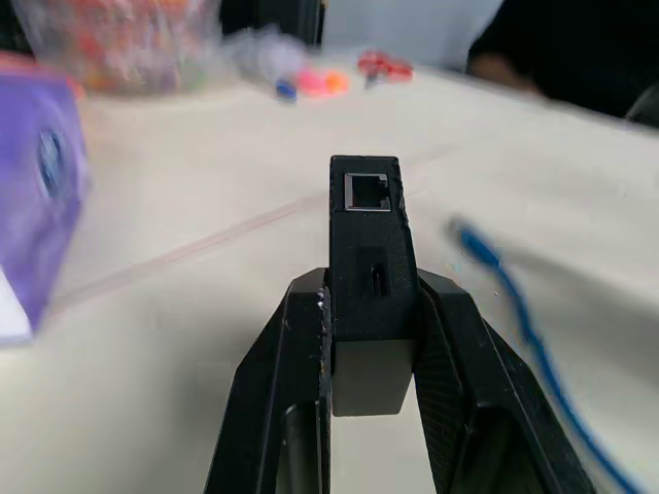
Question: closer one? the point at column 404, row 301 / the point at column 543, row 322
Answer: The point at column 404, row 301.

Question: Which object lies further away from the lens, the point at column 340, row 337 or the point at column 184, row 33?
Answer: The point at column 184, row 33.

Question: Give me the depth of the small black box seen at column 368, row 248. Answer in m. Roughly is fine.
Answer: 0.09 m.

